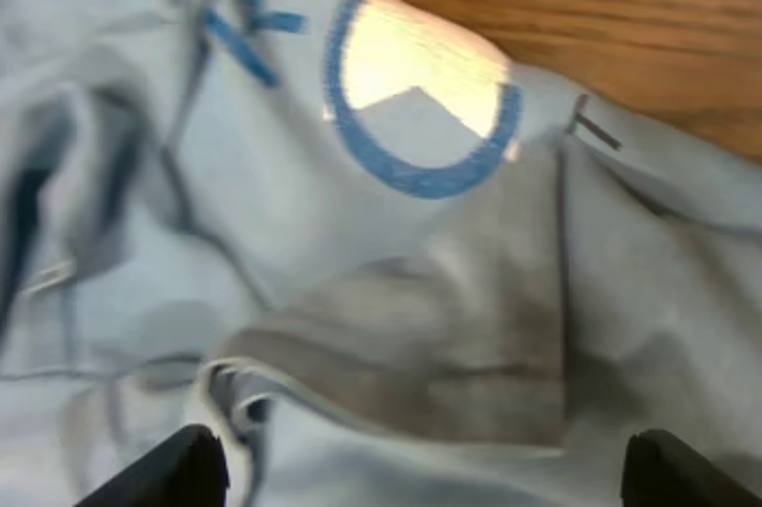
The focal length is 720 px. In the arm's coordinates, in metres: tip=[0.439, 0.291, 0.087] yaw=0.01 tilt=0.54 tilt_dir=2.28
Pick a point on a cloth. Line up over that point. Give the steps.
Cloth: pixel (279, 222)
Going straight down, the gripper lands at: (537, 349)
Gap right in the picture ≈ -0.077 m
Gap up in the picture ≈ 0.027 m
Picture right, in the arm's axes = (cos(yaw), sin(yaw)) = (cos(0.01), sin(0.01)) = (1.000, 0.010)
Picture up, in the arm's axes = (-sin(yaw), cos(yaw)) = (-0.010, 1.000)
Move = gap right · picture right + gap up · picture up = -0.077 · (1.000, 0.010) + 0.027 · (-0.010, 1.000) = (-0.077, 0.026) m
New position = tip + move = (0.439, 0.291) + (-0.077, 0.026) = (0.362, 0.317) m
Length of the move = √((-0.077)² + 0.026²) = 0.081 m
Lined up already (within 0.02 m)? 0.081 ≥ 0.02, so no
